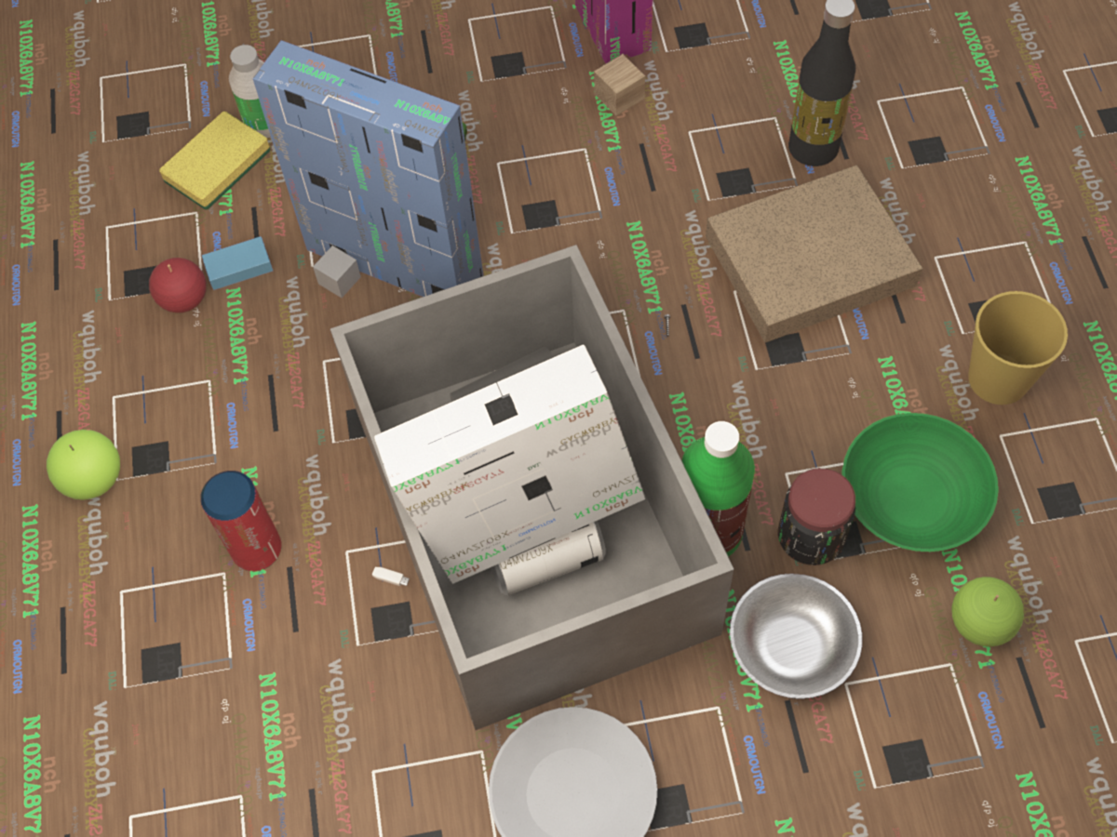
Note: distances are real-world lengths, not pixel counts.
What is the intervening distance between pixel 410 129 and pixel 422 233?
0.162m

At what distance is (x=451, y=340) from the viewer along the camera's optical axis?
1528 mm

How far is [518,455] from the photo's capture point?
1.300 m

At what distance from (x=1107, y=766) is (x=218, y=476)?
2.909ft

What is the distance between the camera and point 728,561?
1.317m

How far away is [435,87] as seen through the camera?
1.809m

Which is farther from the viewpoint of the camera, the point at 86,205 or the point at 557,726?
the point at 86,205

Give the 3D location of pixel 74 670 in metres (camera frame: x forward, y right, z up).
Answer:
(1.467, -0.482, -0.252)

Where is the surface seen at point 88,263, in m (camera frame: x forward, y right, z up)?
(1.701, -0.542, 0.179)

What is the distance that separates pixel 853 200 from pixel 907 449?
30.6 centimetres

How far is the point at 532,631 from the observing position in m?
1.467

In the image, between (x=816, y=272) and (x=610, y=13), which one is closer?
(x=816, y=272)

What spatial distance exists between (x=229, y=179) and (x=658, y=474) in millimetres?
661

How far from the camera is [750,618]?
1458mm

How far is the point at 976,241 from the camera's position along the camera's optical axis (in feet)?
5.496

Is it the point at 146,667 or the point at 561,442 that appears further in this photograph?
the point at 146,667

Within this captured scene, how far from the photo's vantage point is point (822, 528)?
141.5cm

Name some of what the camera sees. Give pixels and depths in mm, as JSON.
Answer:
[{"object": "box", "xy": [812, 253], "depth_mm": 1630}]
